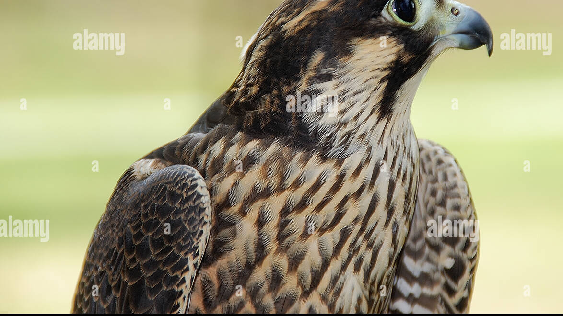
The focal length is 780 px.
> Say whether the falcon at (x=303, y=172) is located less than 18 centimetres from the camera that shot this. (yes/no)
No.
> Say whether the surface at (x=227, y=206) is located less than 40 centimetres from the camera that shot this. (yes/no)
Yes.
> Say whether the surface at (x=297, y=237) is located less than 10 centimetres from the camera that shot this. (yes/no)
No.
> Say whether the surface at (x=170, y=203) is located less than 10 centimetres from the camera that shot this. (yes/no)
No.
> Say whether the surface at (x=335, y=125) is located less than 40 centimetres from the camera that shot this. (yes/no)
Yes.
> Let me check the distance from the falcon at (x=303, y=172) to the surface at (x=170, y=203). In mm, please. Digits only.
43
